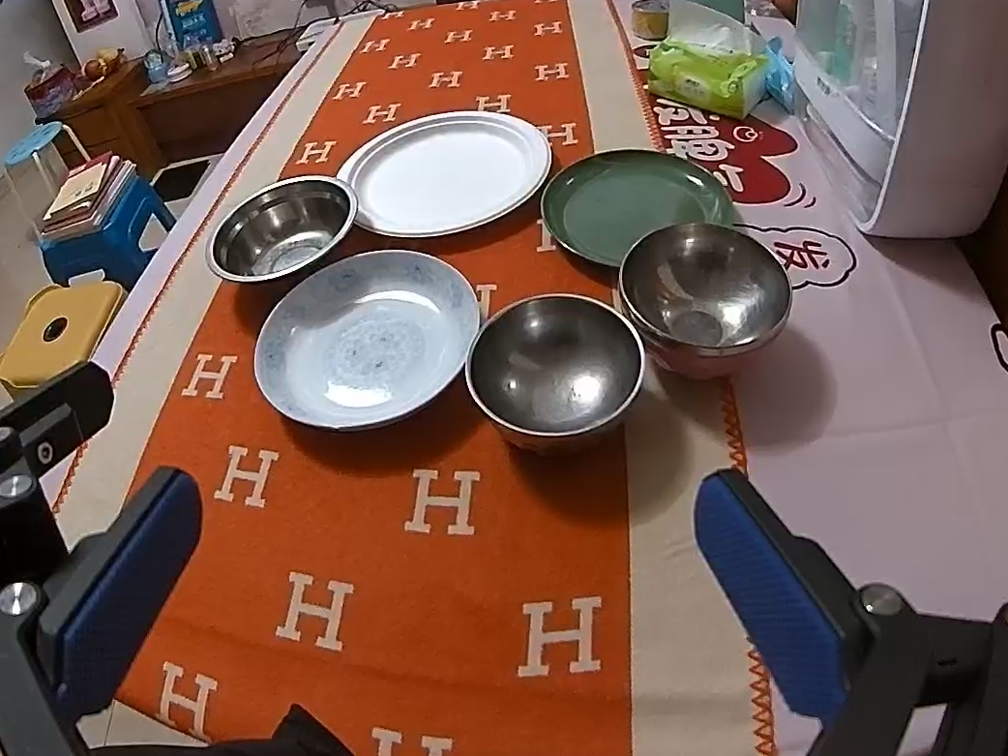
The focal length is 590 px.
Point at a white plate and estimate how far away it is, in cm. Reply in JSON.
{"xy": [373, 334], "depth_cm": 46.7}
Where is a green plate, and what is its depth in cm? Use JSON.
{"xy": [615, 198], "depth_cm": 53.6}
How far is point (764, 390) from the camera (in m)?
0.372
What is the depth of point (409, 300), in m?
0.485
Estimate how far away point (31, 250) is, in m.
2.294
